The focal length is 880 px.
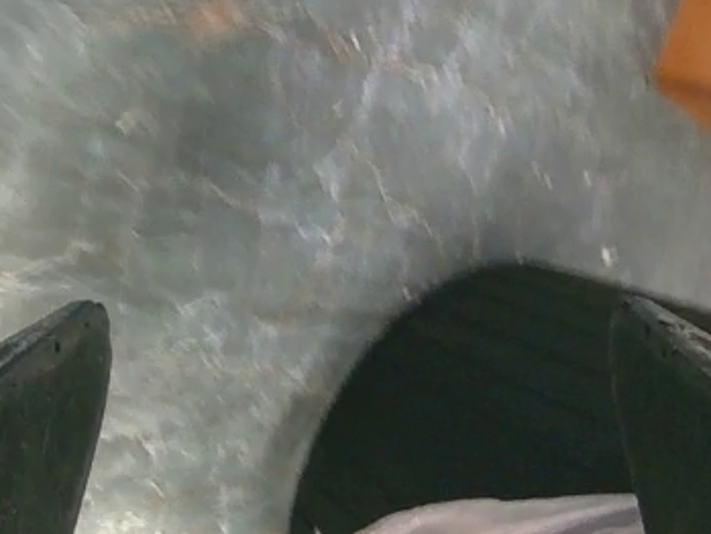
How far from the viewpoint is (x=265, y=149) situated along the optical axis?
0.869ft

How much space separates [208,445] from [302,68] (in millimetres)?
123

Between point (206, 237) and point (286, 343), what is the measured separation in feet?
0.17

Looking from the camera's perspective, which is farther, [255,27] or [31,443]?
[255,27]

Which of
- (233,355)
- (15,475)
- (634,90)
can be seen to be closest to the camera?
(15,475)

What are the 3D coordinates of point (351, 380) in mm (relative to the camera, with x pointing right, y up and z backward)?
(-1, -40, -317)

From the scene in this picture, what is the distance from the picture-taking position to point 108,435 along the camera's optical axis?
261 millimetres

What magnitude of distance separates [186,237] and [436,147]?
100 mm

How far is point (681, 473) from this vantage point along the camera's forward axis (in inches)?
4.51

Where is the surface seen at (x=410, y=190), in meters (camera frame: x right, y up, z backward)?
(0.019, 0.027, -0.308)

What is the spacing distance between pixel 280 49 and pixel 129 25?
0.05 metres

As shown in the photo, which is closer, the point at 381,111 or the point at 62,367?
the point at 62,367

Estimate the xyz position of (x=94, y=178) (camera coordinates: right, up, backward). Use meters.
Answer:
(-0.069, 0.024, -0.233)

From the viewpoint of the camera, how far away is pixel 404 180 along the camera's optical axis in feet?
1.00

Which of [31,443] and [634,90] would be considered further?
[634,90]

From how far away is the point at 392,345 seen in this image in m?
0.32

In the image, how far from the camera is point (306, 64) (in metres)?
0.27

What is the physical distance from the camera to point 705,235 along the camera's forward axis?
451 millimetres

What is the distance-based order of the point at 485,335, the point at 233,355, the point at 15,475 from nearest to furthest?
the point at 15,475
the point at 233,355
the point at 485,335

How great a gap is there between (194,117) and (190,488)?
120 mm

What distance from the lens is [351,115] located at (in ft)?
0.92

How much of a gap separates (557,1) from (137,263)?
187 millimetres

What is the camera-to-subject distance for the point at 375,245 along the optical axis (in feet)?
1.00
